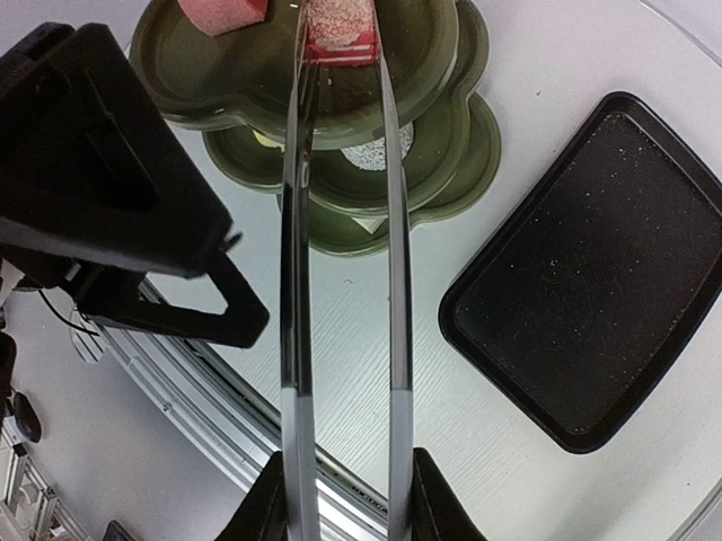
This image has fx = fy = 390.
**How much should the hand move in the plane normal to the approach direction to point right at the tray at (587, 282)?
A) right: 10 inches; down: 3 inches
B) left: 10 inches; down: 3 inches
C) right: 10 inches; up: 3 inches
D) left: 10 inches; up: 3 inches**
A) right: 10 inches; down: 3 inches

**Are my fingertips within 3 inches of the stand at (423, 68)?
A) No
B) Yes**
A) No

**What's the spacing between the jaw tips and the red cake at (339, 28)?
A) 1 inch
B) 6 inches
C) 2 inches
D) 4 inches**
B) 6 inches

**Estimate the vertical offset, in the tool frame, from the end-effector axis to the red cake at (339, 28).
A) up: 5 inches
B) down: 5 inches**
A) up: 5 inches

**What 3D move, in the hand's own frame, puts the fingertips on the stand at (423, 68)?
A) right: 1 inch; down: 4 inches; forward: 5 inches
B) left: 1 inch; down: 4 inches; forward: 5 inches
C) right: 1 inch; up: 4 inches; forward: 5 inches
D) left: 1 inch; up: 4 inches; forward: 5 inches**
C) right: 1 inch; up: 4 inches; forward: 5 inches

